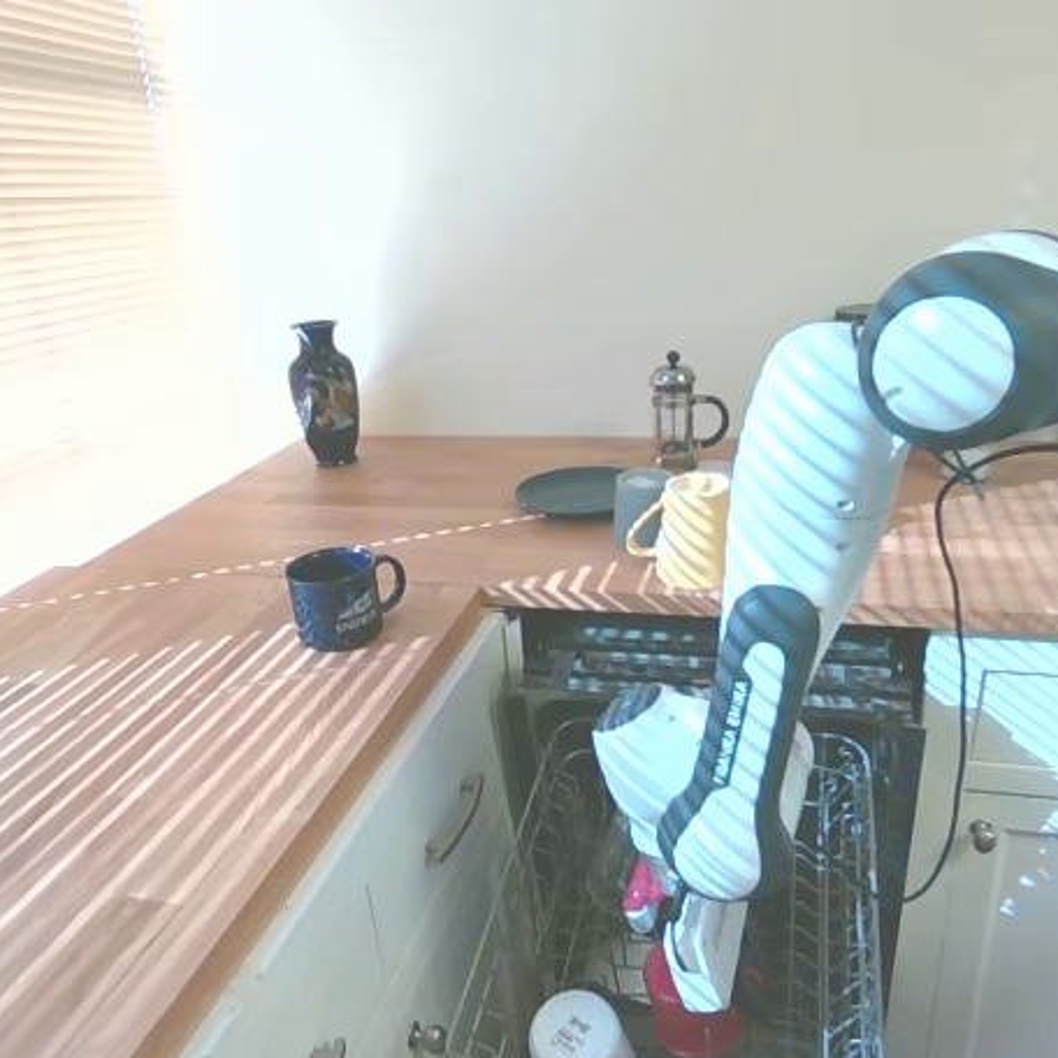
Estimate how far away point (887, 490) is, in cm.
61.4
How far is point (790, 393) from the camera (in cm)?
60.1
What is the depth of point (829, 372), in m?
0.583
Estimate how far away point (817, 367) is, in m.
0.586
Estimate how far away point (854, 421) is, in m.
0.585
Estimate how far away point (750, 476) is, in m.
0.640
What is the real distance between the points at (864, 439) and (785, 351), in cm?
7.9
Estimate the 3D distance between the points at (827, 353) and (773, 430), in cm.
5.9
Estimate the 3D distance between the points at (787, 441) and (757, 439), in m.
0.028
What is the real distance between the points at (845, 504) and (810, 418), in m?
0.062
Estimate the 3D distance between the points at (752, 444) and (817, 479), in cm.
5.5
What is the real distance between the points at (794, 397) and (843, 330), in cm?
5.3
